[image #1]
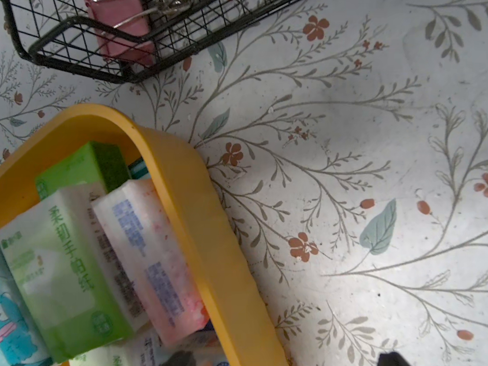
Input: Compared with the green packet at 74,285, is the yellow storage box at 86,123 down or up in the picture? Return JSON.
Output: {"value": "up"}
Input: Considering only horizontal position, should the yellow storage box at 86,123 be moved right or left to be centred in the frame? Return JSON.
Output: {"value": "right"}
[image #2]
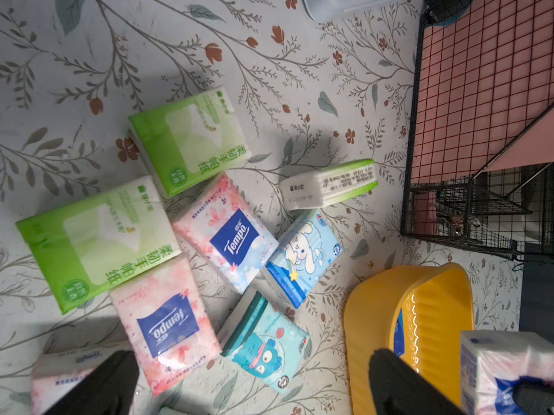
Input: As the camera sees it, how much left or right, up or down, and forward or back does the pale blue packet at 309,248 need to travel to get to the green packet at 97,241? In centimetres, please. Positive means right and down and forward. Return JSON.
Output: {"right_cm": -14.2, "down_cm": -1.2, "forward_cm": -7.8}
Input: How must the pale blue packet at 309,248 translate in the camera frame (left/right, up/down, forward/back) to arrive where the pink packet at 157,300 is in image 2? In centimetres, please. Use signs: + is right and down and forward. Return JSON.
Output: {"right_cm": -11.3, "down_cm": 2.5, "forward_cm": -6.2}
